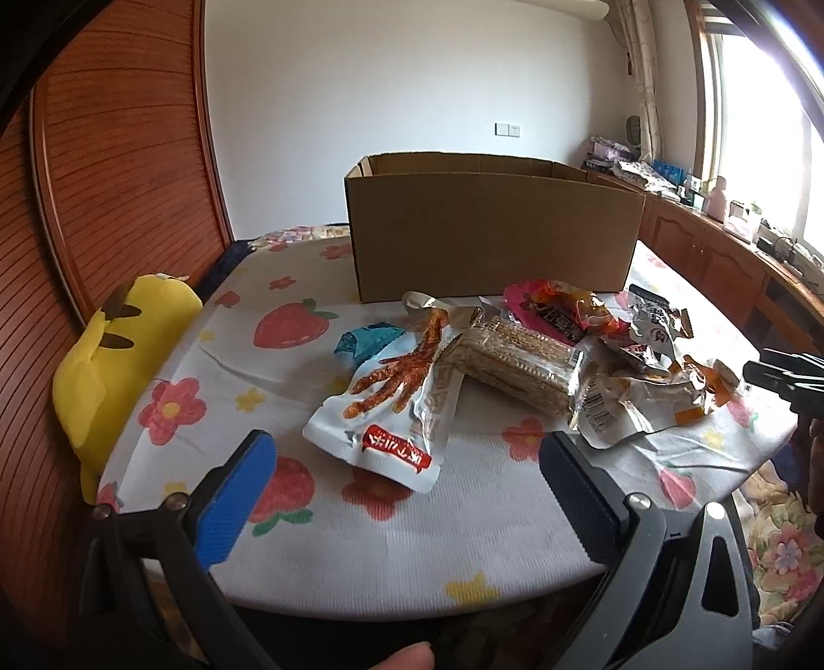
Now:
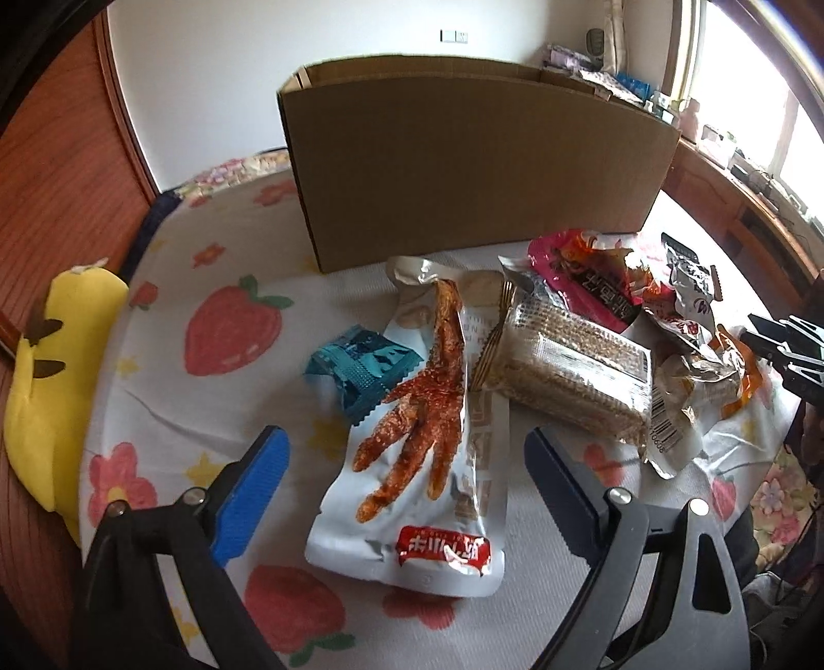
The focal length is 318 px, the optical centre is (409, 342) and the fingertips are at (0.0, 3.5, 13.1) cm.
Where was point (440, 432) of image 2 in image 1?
[410, 378]
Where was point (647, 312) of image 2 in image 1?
[603, 340]
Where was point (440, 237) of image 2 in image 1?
[448, 286]
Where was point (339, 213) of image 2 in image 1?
[377, 261]
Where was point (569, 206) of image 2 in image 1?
[555, 266]
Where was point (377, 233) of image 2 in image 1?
[402, 278]
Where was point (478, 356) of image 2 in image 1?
[446, 345]
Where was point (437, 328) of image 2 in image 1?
[425, 331]
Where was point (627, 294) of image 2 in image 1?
[577, 322]
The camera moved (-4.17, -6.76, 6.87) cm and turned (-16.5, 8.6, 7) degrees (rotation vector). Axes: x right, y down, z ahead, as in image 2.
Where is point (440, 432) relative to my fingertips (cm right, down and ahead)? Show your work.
Same point in image 1: (410, 378)
Lens distortion: small
Without the rotation = (410, 378) rotated by (16.5, -8.6, -7) degrees = (360, 288)
Parallax in y = 288 - 432 = -144 px
Pixels from centre = 288 - 342 = -54 px
Depth = (focal length * move down - pixels from centre * move ahead) / parallax = (318 * (-6.76) - (-54) * 6.87) / (-144) = (-2149.68 - (-370.98)) / (-144) = -1778.7 / (-144) = 12.4 cm
Right of the camera = (x - centre x) * depth / focal length = (440 - 409) * 12.4 / 318 = 1.2 cm
Down from the camera = (y - centre y) * depth / focal length = (432 - 342) * 12.4 / 318 = 3.5 cm
Offset = (right, down, depth) - fingertips = (1.2, 3.5, 12.4) - (0.0, 3.5, 13.1) = (1.2, 0.0, -0.7) cm
Between the fingers? yes
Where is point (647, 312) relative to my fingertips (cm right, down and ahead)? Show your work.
Same point in image 1: (603, 340)
Lens distortion: too large to triangulate
Depth ≈ 17.5 cm
Right of the camera ≈ 16.6 cm
Down from the camera ≈ -2.1 cm
Offset = (right, down, depth) - fingertips = (16.6, -2.1, 17.5) - (0.0, 3.5, 13.1) = (16.6, -5.6, 4.4) cm
Between the fingers? no
